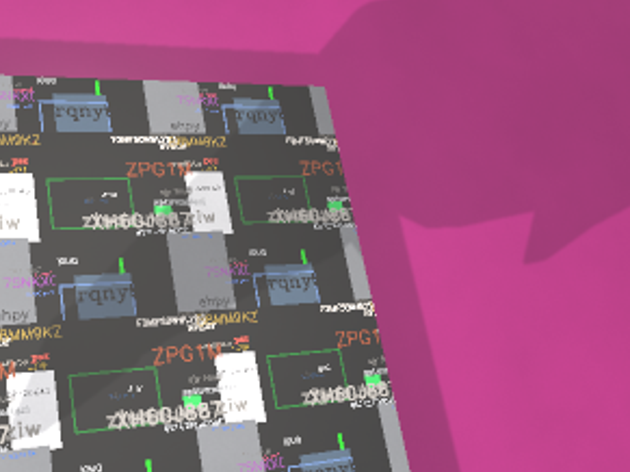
- depth check: the book at pixel x=79, y=442 beyond pixel x=501, y=148? Write 1 for yes and 0 for no.
- 0
- Figure out whether pixel x=163, y=35 or pixel x=44, y=336 is nearer the camera.
- pixel x=44, y=336
- Does the gap between the lens and pixel x=66, y=431 exceed 3 inches? Write 1 for yes and 0 for no.
- 1
- What's the distance from my viewpoint to pixel x=3, y=319? Measure in inches.
- 7.9 inches
